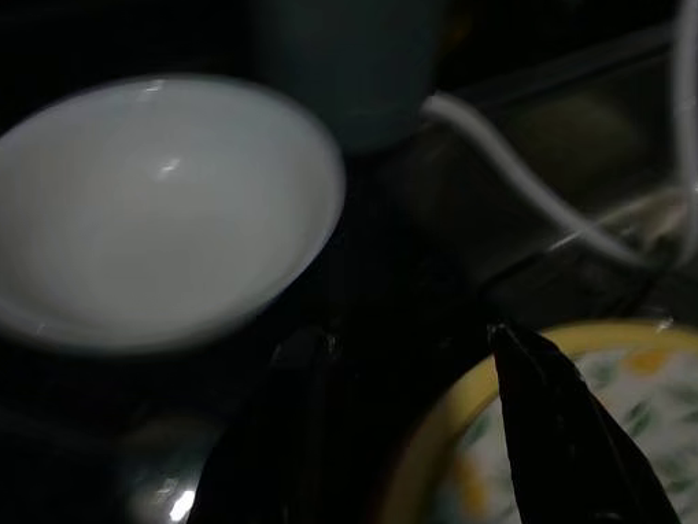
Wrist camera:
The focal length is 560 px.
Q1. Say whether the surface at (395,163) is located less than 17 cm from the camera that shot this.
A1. no

